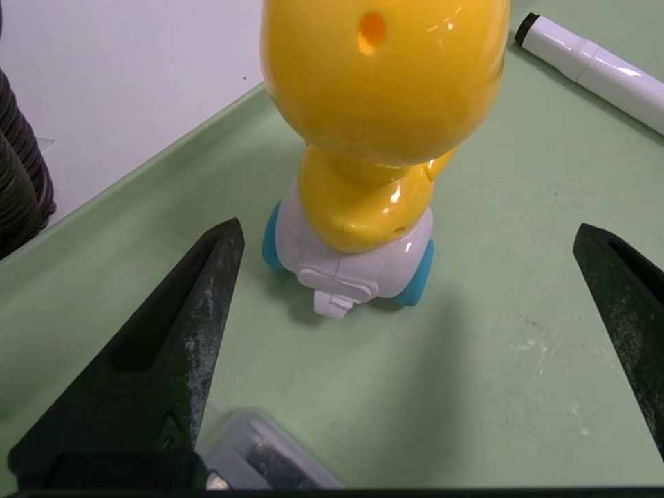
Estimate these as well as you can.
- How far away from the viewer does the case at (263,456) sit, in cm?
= 13.4
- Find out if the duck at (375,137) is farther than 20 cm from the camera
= no
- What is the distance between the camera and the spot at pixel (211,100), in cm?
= 20.2
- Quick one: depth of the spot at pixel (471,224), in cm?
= 17.6
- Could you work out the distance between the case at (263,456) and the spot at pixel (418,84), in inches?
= 4.4
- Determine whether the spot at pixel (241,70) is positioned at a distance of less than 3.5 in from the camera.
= no
